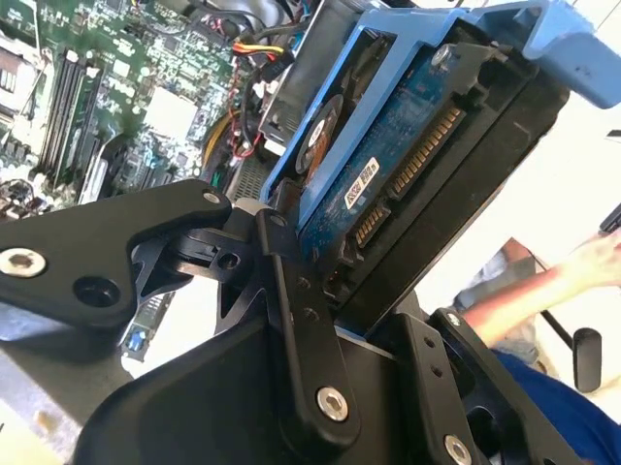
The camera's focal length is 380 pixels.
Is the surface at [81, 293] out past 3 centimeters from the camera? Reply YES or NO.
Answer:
YES
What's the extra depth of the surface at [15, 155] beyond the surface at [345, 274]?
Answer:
32.5 centimeters
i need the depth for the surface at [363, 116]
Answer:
11.6 centimeters
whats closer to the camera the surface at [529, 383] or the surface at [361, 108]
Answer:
the surface at [361, 108]
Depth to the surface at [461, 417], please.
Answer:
7.8 centimeters
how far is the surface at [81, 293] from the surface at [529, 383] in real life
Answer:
96.9 centimeters
